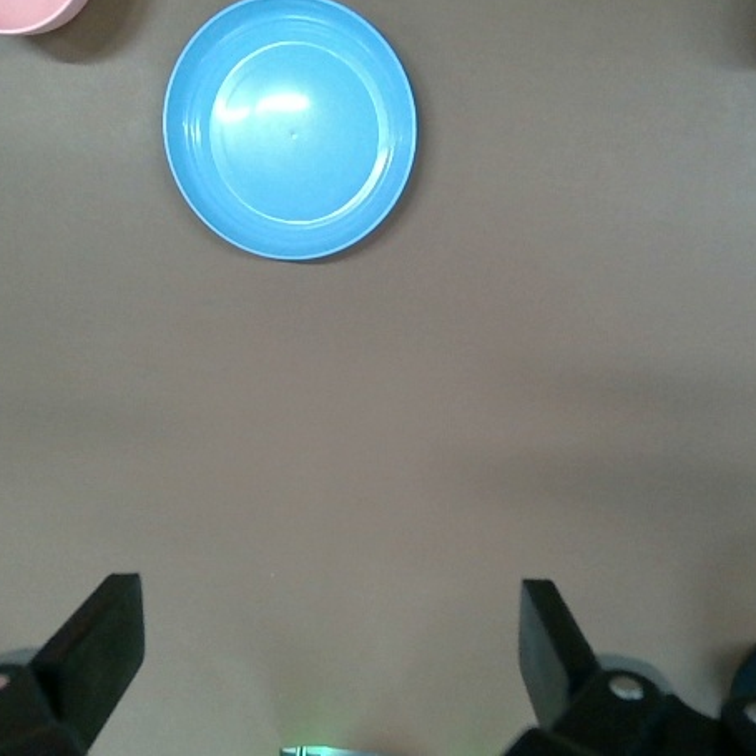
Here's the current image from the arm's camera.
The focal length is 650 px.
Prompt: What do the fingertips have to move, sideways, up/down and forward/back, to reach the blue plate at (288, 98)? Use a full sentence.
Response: Using the gripper's own axes, the move from the fingertips to the blue plate is 0.059 m to the left, 0.226 m up and 0.378 m forward.

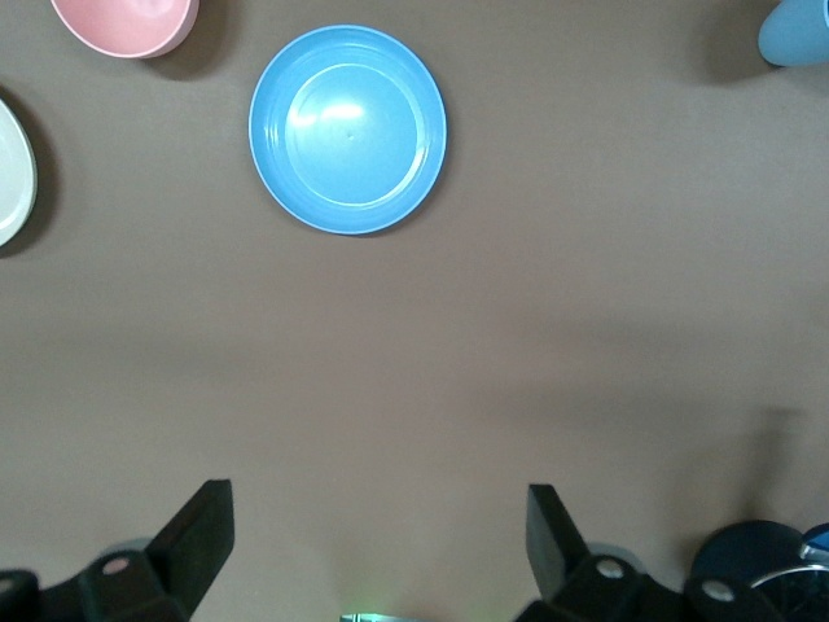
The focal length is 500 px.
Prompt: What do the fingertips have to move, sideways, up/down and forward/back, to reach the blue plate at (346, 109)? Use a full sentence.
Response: Using the gripper's own axes, the move from the fingertips to the blue plate is 0.059 m to the left, 0.226 m up and 0.377 m forward.

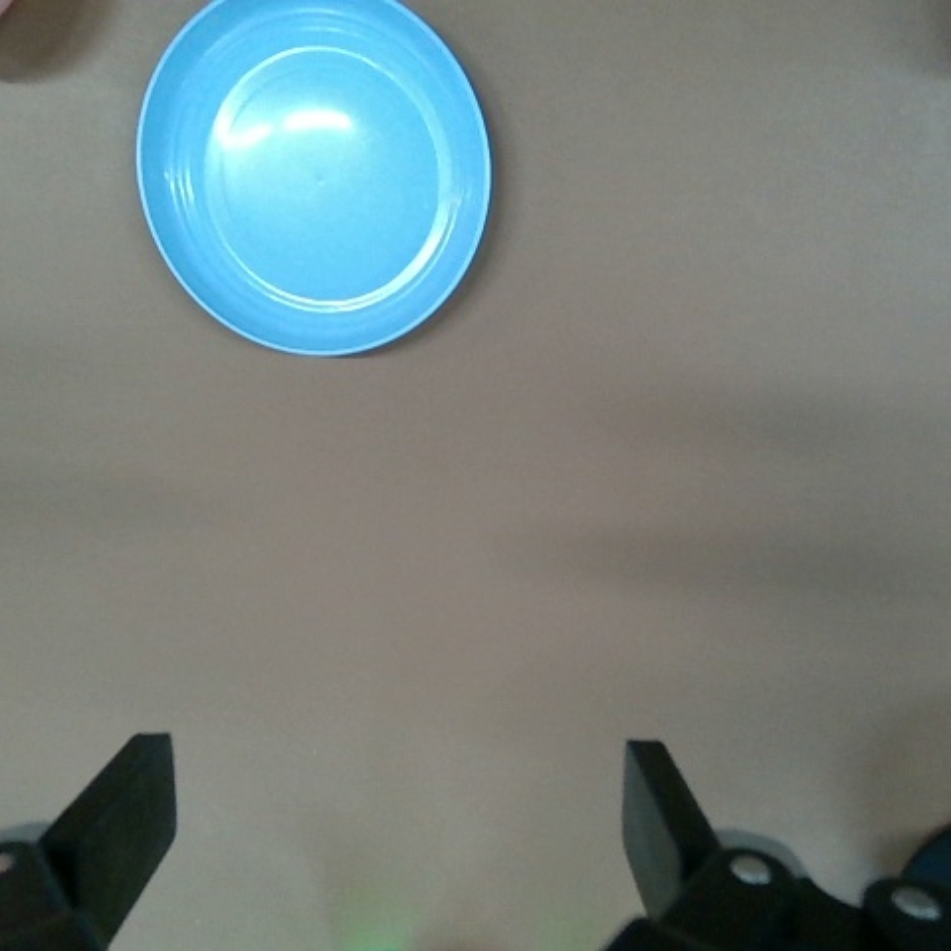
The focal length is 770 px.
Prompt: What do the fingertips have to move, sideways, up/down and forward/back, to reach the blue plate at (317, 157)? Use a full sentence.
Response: Using the gripper's own axes, the move from the fingertips to the blue plate at (317, 157) is 0.066 m to the left, 0.211 m up and 0.304 m forward.

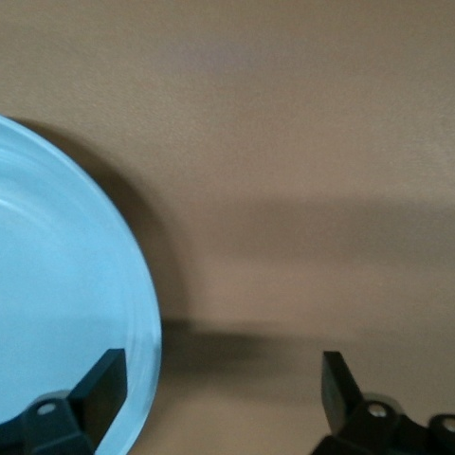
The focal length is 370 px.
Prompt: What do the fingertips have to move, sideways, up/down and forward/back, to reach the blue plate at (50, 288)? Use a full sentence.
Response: Using the gripper's own axes, the move from the fingertips to the blue plate is 0.084 m to the left, 0.030 m up and 0.013 m forward.

